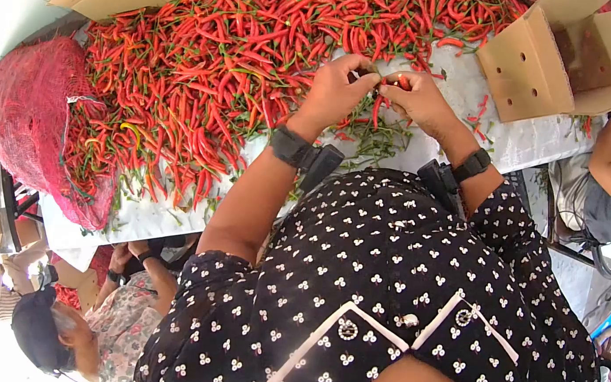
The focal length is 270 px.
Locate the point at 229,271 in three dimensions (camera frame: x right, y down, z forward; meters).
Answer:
(-0.072, 0.077, 0.245)

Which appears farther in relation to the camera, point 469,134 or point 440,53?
point 440,53

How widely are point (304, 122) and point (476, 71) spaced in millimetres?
385

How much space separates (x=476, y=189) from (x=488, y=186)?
0.054 ft

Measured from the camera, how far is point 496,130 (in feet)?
1.393

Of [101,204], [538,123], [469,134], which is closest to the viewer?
[469,134]

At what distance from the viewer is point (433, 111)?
12.47 inches

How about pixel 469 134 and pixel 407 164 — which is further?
pixel 407 164

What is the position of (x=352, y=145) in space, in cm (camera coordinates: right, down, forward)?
(8.1, -7.8, 45.6)

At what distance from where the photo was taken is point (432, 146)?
43.7cm

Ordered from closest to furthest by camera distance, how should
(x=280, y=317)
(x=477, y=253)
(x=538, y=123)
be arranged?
1. (x=280, y=317)
2. (x=477, y=253)
3. (x=538, y=123)

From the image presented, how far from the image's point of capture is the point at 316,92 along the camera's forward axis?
326 millimetres

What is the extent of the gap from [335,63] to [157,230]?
48.7cm

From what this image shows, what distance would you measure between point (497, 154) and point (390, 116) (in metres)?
0.239

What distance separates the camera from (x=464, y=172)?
0.307 meters

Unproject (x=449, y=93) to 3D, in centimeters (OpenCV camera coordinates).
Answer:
(26.9, -18.1, 43.0)

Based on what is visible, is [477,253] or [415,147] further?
[415,147]

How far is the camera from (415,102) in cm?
32.4

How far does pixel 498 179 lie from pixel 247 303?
32.1 cm

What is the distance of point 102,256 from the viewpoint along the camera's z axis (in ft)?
2.974

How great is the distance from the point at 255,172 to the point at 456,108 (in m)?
0.384

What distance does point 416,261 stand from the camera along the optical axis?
0.625 ft

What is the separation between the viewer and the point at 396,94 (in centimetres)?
33.6
